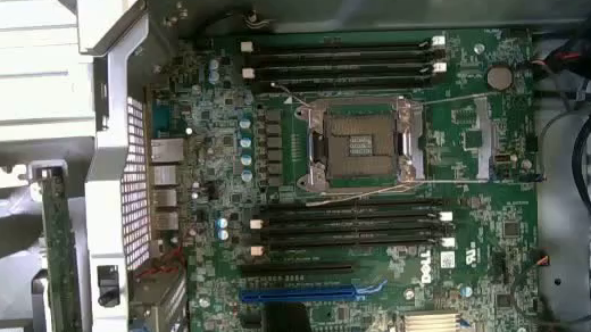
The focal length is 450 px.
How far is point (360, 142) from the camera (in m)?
0.355
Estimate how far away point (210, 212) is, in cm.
35.8
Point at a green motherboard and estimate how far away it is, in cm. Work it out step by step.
Location: (429, 233)
Opposite edges: (179, 217), (536, 213)
Span in the image = √((536 − 179)² + (217 − 213)²) = 357 px
Actual span ≈ 28.6 cm
Depth = focal length × actual span ÷ span in the image = 450 × 28.6 ÷ 357 = 36.1 cm
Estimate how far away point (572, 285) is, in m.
0.357
